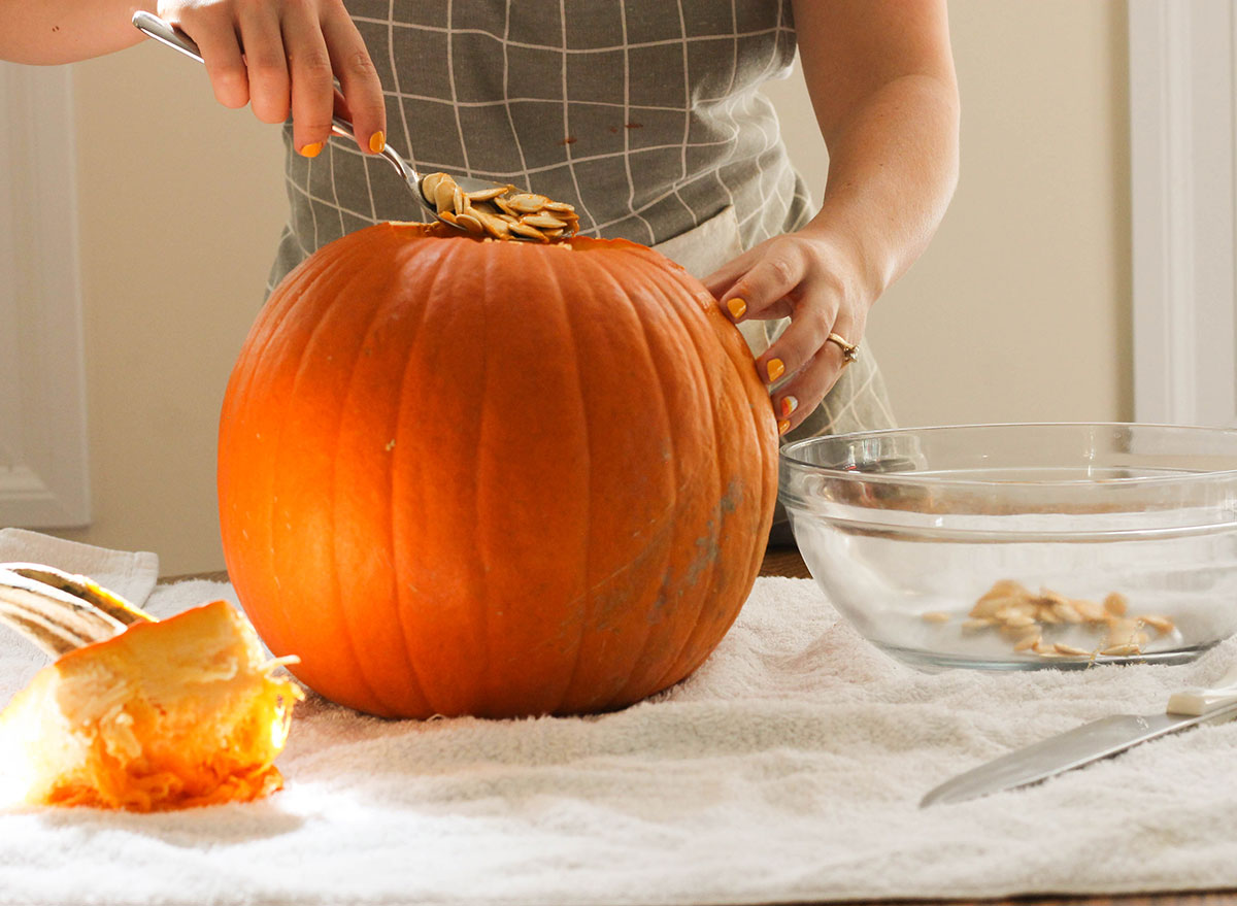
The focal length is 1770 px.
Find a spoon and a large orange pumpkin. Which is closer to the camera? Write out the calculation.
Spoon: pixel (338, 125), depth ≈ 85.0 cm
Large orange pumpkin: pixel (491, 472), depth ≈ 73.7 cm
Comparison: 73.7 < 85.0
Answer: large orange pumpkin
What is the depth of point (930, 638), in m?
0.805
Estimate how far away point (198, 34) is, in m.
0.799
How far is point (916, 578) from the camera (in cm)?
80.3
